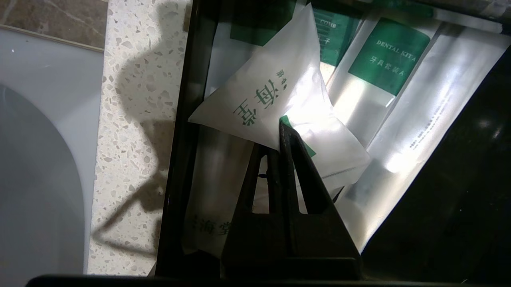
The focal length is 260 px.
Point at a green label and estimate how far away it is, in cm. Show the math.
Position in the image: (396, 43)
Edges: (366, 41), (412, 68)
Size in the image = sqrt((412 - 366)**2 + (68 - 41)**2) = 53 px
Real size ~ 2.8 cm
Distance = focal length * real size / size in the image = 260 * 2.8 / 53 = 13.7 cm
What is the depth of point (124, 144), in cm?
16.5
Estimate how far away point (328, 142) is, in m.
0.14
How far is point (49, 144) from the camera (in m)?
0.42
